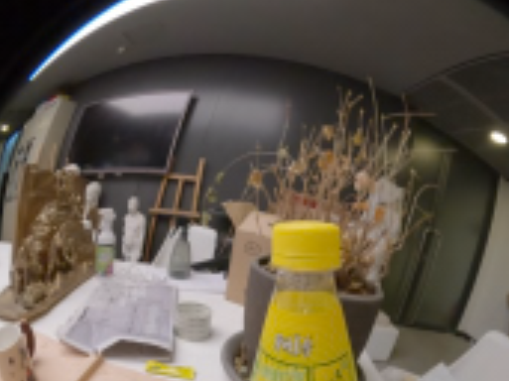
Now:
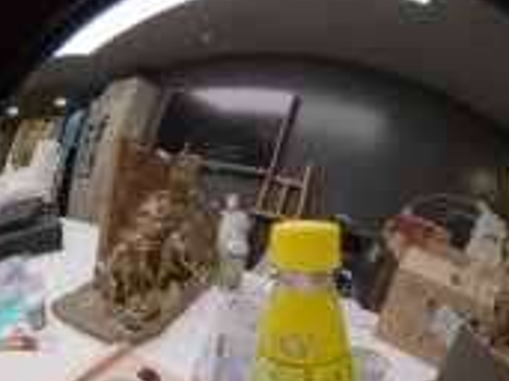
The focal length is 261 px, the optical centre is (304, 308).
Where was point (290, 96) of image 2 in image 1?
[186, 96]
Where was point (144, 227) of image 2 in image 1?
[38, 233]
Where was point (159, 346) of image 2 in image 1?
[45, 321]
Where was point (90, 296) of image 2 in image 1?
[8, 294]
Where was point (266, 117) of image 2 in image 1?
[164, 118]
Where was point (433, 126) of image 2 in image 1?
[327, 107]
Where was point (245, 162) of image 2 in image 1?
[144, 164]
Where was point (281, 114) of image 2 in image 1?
[177, 114]
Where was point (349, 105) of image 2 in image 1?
[243, 97]
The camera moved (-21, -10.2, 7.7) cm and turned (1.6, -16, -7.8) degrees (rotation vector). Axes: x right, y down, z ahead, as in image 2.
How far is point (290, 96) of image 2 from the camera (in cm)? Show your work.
In image 1: (186, 96)
Lens distortion: too large to triangulate
Depth ≈ 181.8 cm
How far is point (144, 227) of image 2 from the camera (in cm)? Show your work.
In image 1: (38, 233)
Lens distortion: too large to triangulate
Depth ≈ 49.0 cm
